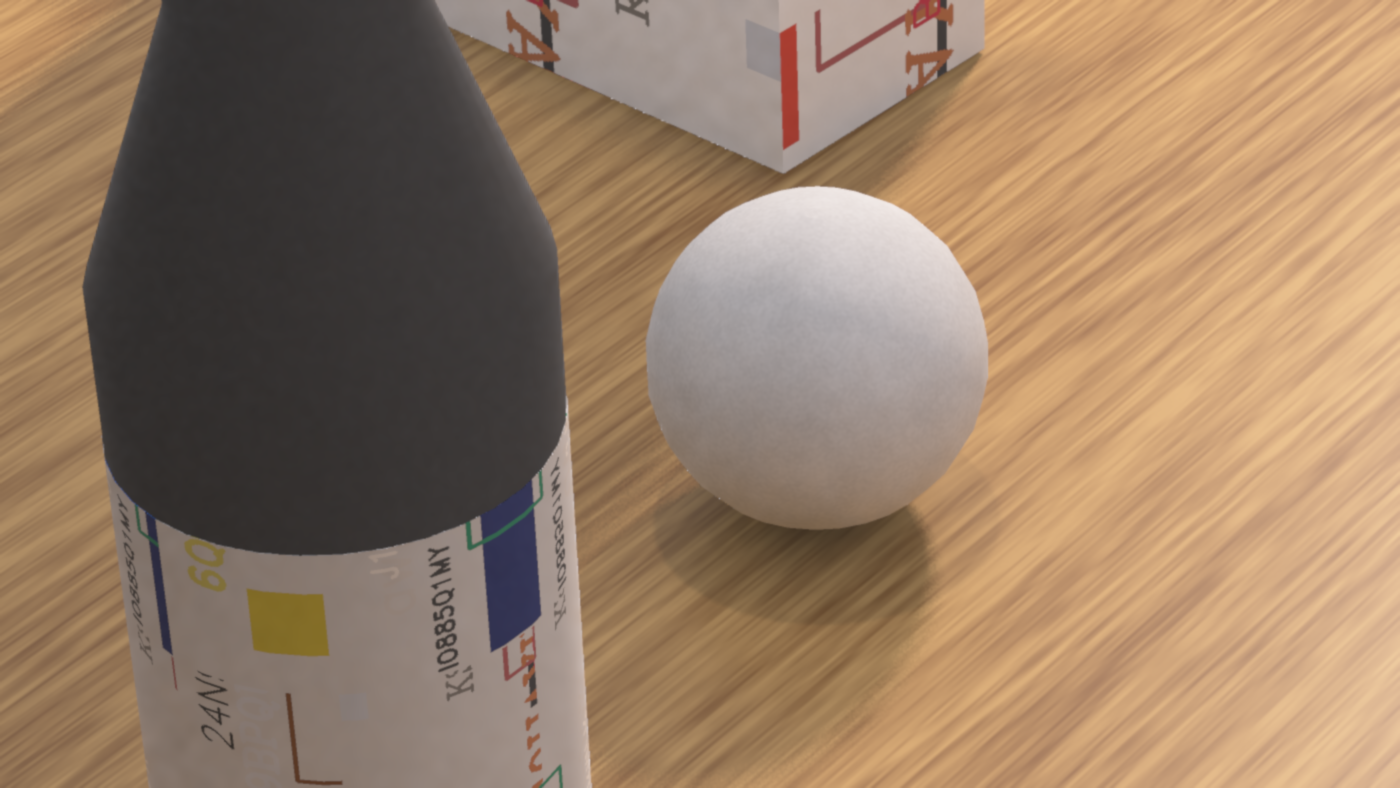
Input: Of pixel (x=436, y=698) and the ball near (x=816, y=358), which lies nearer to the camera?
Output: Pixel (x=436, y=698)
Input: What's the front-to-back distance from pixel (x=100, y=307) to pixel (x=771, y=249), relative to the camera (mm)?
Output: ~165 millimetres
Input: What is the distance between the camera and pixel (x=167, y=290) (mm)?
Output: ~538 millimetres
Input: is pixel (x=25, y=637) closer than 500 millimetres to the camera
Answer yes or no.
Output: No
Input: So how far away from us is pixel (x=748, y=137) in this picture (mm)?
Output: ~839 millimetres
